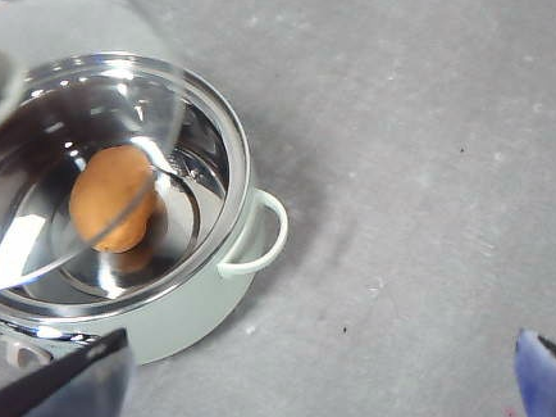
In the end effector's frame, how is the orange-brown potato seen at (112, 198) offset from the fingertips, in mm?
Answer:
169mm to the left, 69mm down and 323mm forward.
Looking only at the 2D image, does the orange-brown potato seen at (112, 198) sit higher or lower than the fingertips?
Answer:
Higher.
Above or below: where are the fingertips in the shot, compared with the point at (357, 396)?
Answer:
Above.
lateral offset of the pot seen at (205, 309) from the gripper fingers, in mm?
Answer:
94mm to the left.
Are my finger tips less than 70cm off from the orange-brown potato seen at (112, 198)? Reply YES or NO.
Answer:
YES.
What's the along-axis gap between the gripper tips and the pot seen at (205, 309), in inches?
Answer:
Roughly 11.3in.
